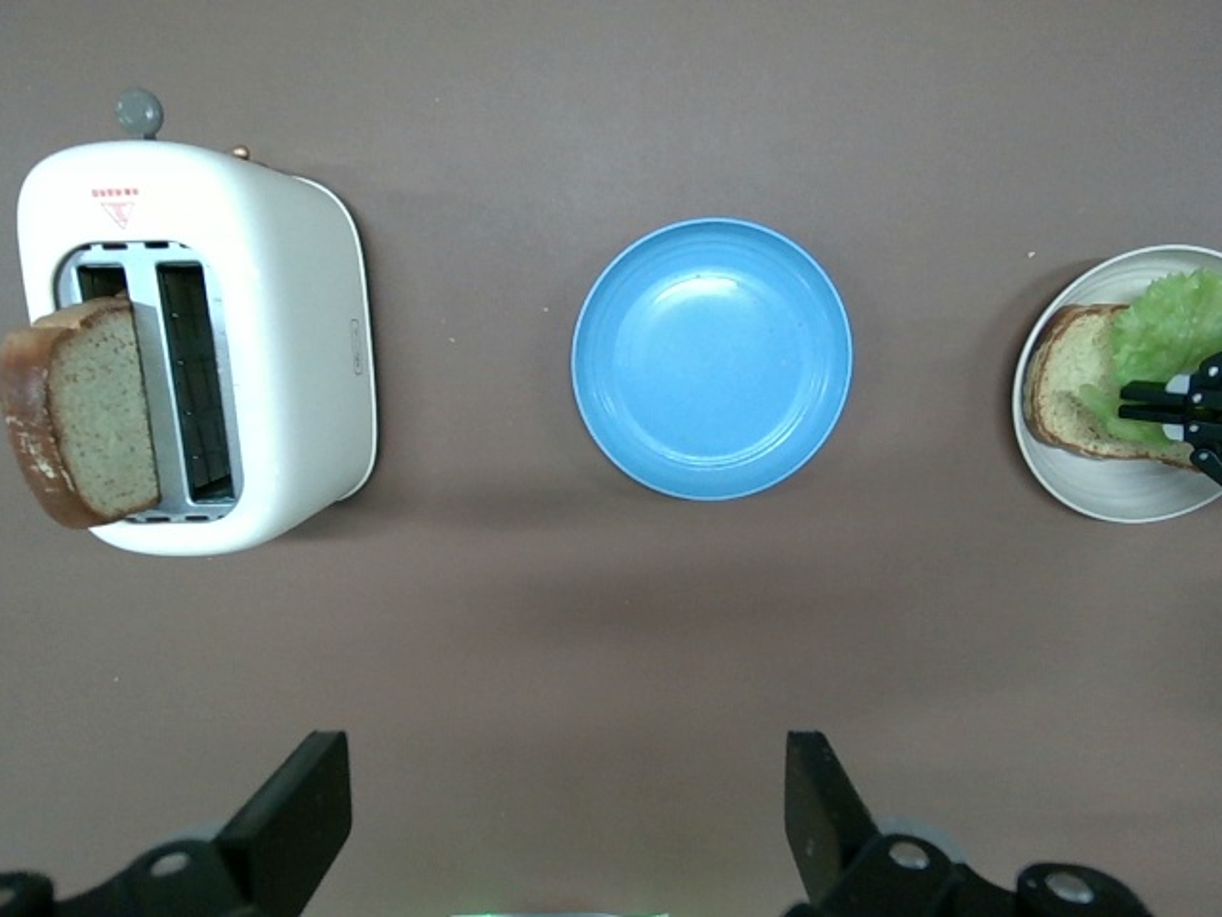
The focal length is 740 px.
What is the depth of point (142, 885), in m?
0.099
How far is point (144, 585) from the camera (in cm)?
59.1
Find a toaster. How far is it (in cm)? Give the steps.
Location: (235, 258)
Opposite edges: (179, 145), (224, 553)
Size in pixels = √((224 − 179)² + (553 − 145)²) = 410 px
Physical size ≈ 21.7 cm
Distance = focal length × physical size / size in pixels = 740 × 21.7 / 410 = 39.2 cm
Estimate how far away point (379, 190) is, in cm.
52.6
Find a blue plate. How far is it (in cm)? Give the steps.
Location: (711, 342)
Opposite edges: (711, 220), (711, 499)
Size in pixels = 499 − 220 = 279 px
Physical size ≈ 19.9 cm
Distance = focal length × physical size / size in pixels = 740 × 19.9 / 279 = 52.8 cm
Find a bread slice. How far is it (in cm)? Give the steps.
Location: (69, 371)
Opposite edges: (59, 311), (94, 524)
Size in pixels = √((94 − 59)² + (524 − 311)²) = 216 px
Physical size ≈ 10.3 cm
Distance = focal length × physical size / size in pixels = 740 × 10.3 / 216 = 35.3 cm
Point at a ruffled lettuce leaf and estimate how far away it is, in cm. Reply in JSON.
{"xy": [1169, 329], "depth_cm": 50.3}
